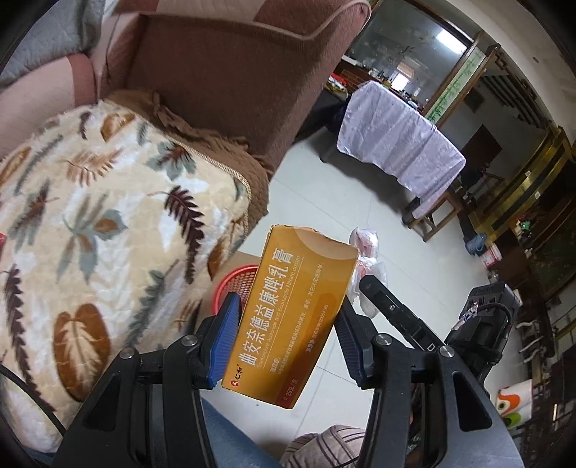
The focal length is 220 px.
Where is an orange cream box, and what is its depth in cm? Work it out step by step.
Pixel: (288, 317)
Endpoints: (246, 302), (331, 329)
Size in the image = sqrt((331 - 246)^2 + (329 - 302)^2) = 89 px
Real size ≈ 4.3 cm
Distance = focal length * real size / size in the image = 220 * 4.3 / 89 = 10.6 cm
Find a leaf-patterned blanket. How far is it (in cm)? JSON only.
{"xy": [108, 223], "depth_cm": 27.9}
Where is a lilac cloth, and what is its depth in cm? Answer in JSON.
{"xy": [400, 144], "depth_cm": 133.4}
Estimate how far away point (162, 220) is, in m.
0.333
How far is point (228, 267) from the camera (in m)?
0.651
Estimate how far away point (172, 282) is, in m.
0.341
